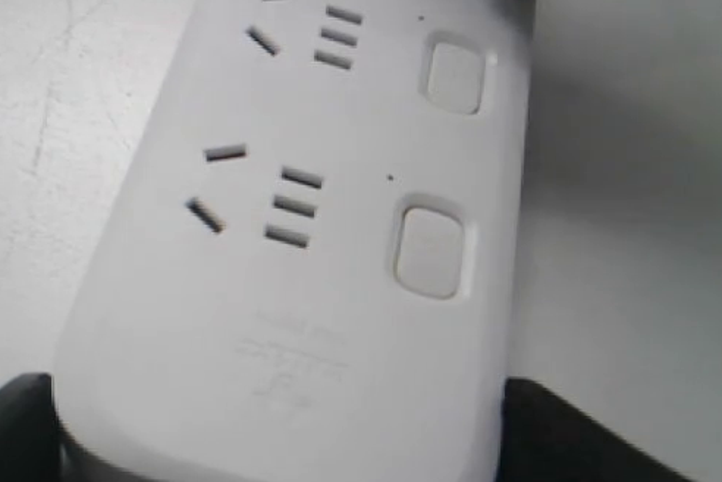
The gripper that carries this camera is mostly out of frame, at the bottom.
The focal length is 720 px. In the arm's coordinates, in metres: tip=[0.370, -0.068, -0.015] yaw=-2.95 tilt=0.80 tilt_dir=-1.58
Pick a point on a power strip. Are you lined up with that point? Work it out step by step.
Power strip: at (304, 288)
Where the gripper would land if lowered straight down: (282, 463)
Offset right in the image: about -0.001 m
Offset up in the image: about 0.024 m
Image right, in the arm's axes = (cos(yaw), sin(yaw)) = (cos(-2.95), sin(-2.95)) = (-0.982, -0.190)
Image up, in the arm's axes = (-sin(yaw), cos(yaw)) = (0.190, -0.982)
Move = offset right * image right + offset up * image up = -0.001 * (-0.982, -0.190) + 0.024 * (0.190, -0.982) = (0.006, -0.023) m
Target = tip + move = (0.370, -0.068) + (0.006, -0.023) = (0.376, -0.091) m
Length of the move = sqrt(0.006^2 + (-0.023)^2) = 0.024 m
Lined up (within 0.02 m)? 0.024 >= 0.02, so no
